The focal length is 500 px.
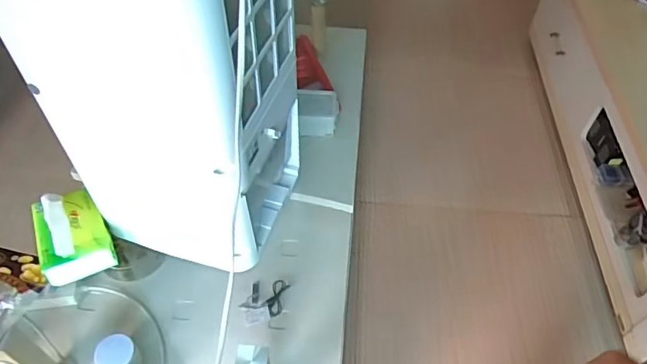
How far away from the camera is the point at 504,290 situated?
4.869ft

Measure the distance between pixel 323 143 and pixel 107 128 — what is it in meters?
0.59

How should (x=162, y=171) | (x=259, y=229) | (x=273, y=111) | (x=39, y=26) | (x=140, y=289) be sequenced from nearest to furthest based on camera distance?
(x=39, y=26) < (x=273, y=111) < (x=162, y=171) < (x=259, y=229) < (x=140, y=289)

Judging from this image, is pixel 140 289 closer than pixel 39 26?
No

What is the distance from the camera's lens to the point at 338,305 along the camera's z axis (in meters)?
1.03

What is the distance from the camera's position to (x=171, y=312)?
3.426ft

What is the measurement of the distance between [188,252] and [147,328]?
298 millimetres

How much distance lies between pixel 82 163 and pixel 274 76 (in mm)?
313

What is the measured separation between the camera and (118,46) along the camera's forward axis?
60.7 centimetres

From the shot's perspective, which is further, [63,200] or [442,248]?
[442,248]

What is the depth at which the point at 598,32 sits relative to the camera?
1505 millimetres

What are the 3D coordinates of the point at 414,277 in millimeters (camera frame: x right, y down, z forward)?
(265, 278, 1464)

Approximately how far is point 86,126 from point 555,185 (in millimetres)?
1279

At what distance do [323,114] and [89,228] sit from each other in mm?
597

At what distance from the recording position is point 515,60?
5.515ft

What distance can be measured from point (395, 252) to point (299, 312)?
481mm

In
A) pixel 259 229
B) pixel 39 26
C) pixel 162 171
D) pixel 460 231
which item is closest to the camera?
pixel 39 26

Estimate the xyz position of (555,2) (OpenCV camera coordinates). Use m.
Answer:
(0.751, -0.583, 1.636)

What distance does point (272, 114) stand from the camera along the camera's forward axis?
687mm

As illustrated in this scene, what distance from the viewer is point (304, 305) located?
1042 millimetres

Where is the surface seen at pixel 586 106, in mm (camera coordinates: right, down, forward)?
(823, -236, 1576)

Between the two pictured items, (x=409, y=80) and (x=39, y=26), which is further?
(x=409, y=80)

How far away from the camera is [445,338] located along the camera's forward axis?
146.4 centimetres
